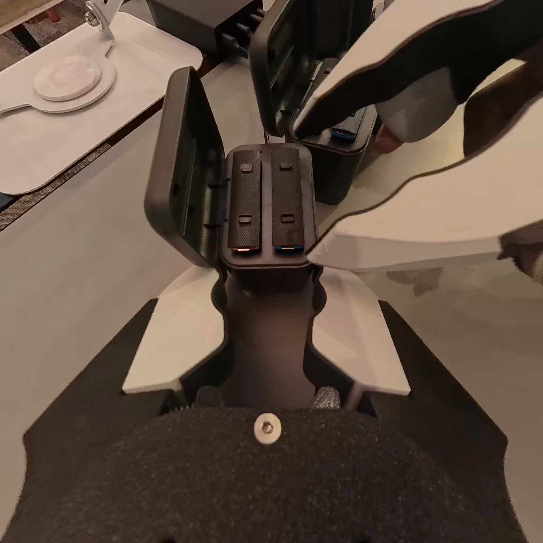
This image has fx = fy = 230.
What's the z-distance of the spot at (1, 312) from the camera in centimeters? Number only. 15.3
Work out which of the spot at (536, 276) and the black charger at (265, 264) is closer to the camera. spot at (536, 276)
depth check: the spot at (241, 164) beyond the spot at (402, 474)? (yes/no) yes
